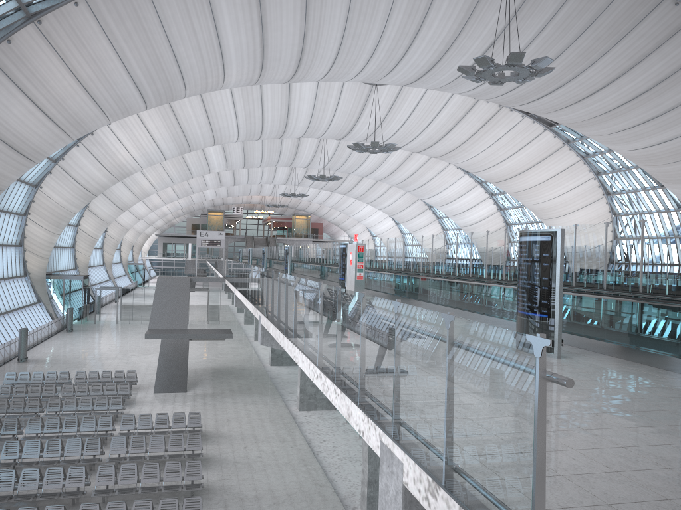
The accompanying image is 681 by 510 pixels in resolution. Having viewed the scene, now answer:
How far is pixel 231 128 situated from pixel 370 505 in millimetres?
37083

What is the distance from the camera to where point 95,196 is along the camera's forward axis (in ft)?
155

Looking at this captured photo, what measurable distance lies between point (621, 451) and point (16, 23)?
83.4 feet

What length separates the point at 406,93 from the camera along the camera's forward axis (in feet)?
148

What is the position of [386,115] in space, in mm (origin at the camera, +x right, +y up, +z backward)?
(3721, 11270, -47477)

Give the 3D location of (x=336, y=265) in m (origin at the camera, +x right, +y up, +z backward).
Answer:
(-0.24, -0.57, -32.53)

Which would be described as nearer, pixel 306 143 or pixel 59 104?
pixel 59 104

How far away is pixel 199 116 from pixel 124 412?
87.3 feet

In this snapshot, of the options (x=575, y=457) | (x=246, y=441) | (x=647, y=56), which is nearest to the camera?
(x=575, y=457)

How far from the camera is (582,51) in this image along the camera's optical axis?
1207 inches

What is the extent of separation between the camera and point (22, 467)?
16044mm

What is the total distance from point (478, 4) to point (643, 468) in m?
27.6

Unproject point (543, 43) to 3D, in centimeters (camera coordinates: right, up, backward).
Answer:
(1042, 1086, -3024)

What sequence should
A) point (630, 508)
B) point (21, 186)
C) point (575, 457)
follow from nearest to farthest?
point (630, 508), point (575, 457), point (21, 186)

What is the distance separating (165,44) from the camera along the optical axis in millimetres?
26208

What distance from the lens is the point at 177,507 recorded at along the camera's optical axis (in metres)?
13.0

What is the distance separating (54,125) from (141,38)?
6.22 meters

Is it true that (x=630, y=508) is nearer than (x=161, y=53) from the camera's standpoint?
Yes

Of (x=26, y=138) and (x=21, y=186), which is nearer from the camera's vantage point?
(x=26, y=138)

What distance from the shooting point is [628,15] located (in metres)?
28.5

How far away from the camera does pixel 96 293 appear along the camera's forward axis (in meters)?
50.1

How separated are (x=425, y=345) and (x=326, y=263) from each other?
3120 cm

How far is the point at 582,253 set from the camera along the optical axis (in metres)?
12.2
